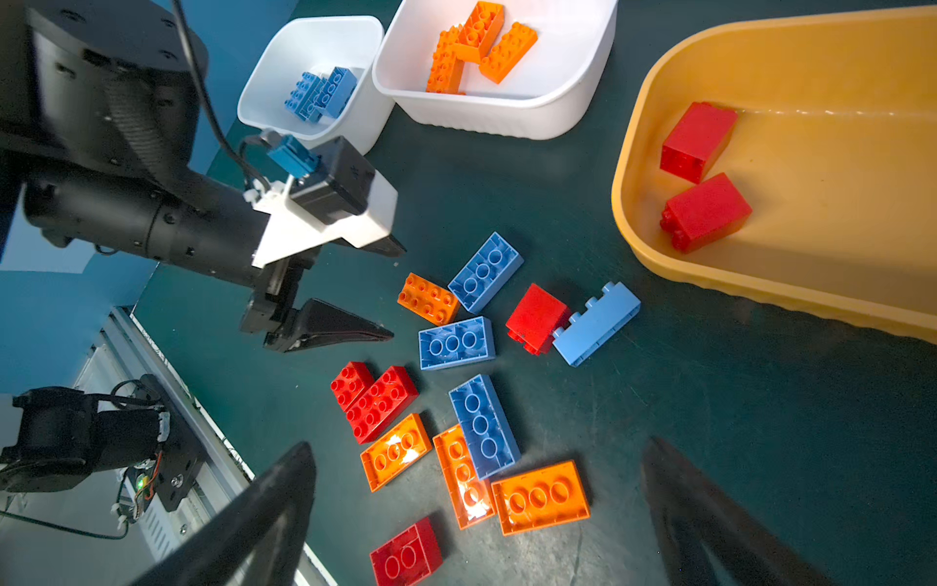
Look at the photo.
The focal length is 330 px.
<question>Suppose the image were accidentally flipped horizontally. Would the small red plastic brick at pixel 408,558 then show up to the right or left of the blue lego at pixel 610,312?</question>
<answer>right</answer>
<question>Were the photo reflected across its horizontal midline, where would the red lego at pixel 698,139 end up, left or right?</question>
<answer>right</answer>
<question>In a horizontally flipped copy of this photo, is the red lego at pixel 698,139 to the right or left of the small red plastic brick at pixel 408,558?</question>
<answer>left</answer>
<question>Which side of the photo, bottom or top, should a crop start from so that the red lego at pixel 698,139 disappears before the blue lego at pixel 610,312?</question>
<answer>top</answer>
